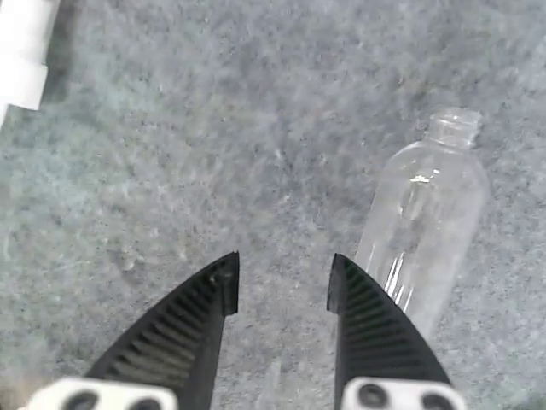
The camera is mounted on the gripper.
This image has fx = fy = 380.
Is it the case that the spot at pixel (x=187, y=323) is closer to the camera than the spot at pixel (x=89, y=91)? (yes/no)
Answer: Yes
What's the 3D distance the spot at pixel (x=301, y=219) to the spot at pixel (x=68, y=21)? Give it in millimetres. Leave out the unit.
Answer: 126
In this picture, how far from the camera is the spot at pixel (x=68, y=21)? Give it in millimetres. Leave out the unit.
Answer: 150
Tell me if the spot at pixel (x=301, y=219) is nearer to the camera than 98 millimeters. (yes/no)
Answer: No
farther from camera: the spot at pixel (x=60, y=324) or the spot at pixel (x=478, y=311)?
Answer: spot at pixel (x=478, y=311)
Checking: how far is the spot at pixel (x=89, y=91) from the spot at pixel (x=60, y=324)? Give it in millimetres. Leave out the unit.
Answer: 107
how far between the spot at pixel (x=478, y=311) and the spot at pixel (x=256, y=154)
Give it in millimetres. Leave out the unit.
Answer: 150
